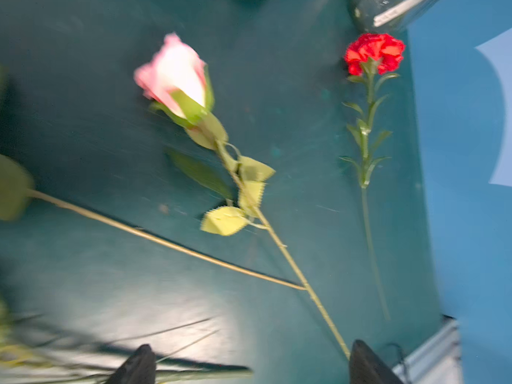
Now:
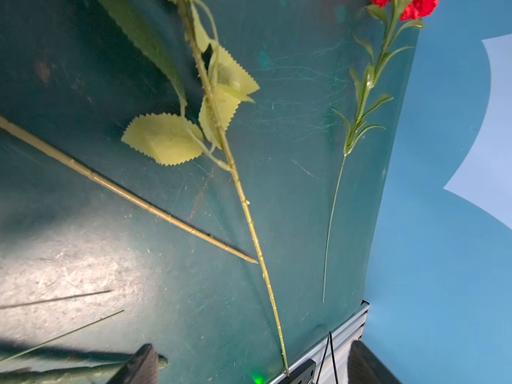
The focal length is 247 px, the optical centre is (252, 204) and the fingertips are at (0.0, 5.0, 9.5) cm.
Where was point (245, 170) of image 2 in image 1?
[280, 224]
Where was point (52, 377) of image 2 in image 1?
[185, 375]
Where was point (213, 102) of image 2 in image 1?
[246, 192]
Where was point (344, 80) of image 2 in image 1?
[344, 134]
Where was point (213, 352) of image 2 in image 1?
[287, 367]
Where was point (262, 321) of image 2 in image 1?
[326, 340]
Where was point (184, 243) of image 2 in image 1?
[248, 283]
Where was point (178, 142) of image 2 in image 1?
[232, 220]
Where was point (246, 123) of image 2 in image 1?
[273, 193]
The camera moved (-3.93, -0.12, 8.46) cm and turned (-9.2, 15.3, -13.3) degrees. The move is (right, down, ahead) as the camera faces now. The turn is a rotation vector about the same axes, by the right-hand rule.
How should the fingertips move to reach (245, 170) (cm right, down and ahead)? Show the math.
In image 1: (280, 224)
Lens distortion: small
Corrected for the turn = (280, 224) rotated by (9.2, -15.3, 13.3) degrees = (213, 183)
Shift in x = 213 − 245 = -32 px
Pixels from centre = 213 − 252 = -39 px
Depth = (focal length × move right − pixels from centre × move ahead) ÷ shift = (247 × (-3.93) − (-39) × 8.46) ÷ (-32) = (-970.71 − (-329.94)) ÷ (-32) = -640.77 ÷ (-32) = 20.0 cm
Right of the camera ≈ -0.5 cm
Down from the camera ≈ -2.6 cm
From the fingertips = (right, down, depth) − fingertips = (-0.5, -2.6, 20.0) − (0.0, 5.0, 9.5) = (-0.5, -7.6, 10.5) cm
Between the fingers? no
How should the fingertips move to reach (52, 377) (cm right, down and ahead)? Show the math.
In image 1: (185, 375)
Lens distortion: small, but non-square pixels can throw off triangulation
Depth by eye ≈ 13.4 cm
Right of the camera ≈ -10.9 cm
Down from the camera ≈ 8.7 cm
From the fingertips = (right, down, depth) − fingertips = (-10.9, 8.7, 13.4) − (0.0, 5.0, 9.5) = (-10.9, 3.7, 3.9) cm
Between the fingers? no
